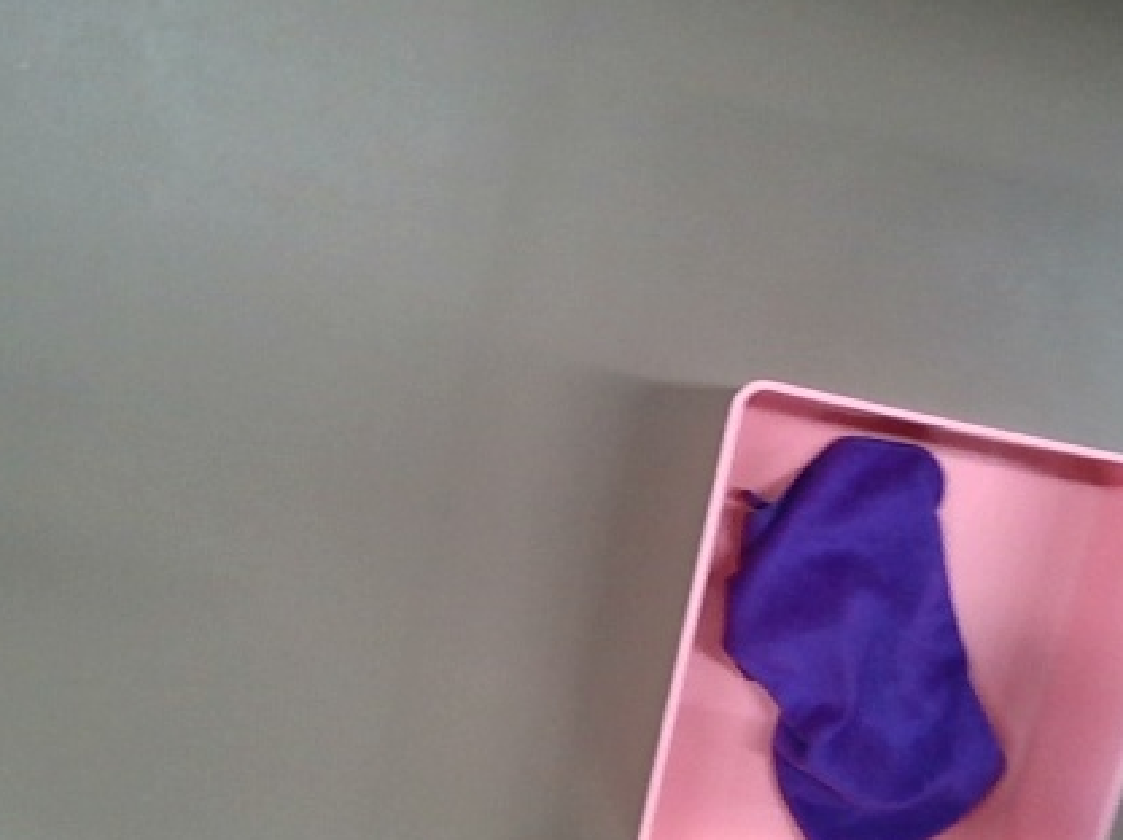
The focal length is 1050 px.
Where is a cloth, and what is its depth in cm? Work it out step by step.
Pixel: (844, 628)
Edges: (752, 679), (960, 635)
Apparent span = sqrt((960 - 752)**2 + (679 - 635)**2) = 213 px
Real span ~ 12.5 cm
Distance from the camera = focal length * real span / apparent span = 1050 * 12.5 / 213 = 61.6 cm
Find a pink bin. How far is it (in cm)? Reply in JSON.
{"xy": [1073, 542], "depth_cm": 61.0}
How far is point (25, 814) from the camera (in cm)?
63.9
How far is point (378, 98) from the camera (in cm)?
54.9
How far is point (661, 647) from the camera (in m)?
0.622
